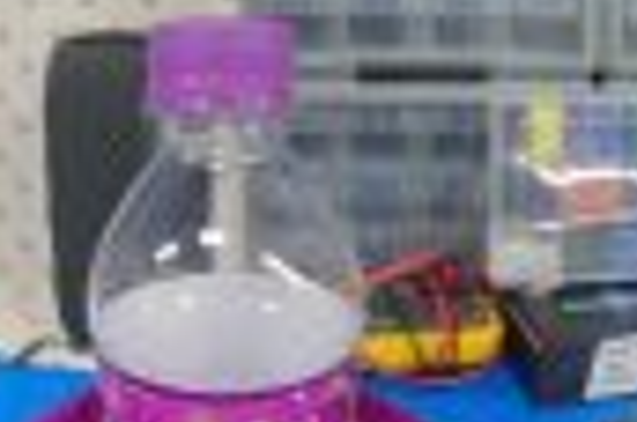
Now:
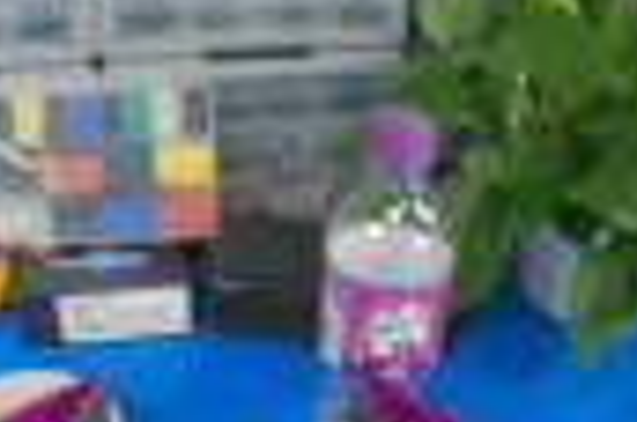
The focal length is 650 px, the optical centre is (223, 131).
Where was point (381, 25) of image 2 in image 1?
out of view
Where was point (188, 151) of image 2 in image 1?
out of view
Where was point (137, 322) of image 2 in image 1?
out of view
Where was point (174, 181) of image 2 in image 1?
out of view
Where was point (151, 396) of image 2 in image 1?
out of view
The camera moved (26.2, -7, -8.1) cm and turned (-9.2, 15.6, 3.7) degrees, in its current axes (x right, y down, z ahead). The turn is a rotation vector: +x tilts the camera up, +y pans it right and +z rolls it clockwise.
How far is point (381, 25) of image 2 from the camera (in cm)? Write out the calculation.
Match in image 1: out of view, so can't triangulate
Depth ≈ 58.2 cm
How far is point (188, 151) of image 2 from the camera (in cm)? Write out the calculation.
Match in image 1: out of view, so can't triangulate
Depth ≈ 53.8 cm
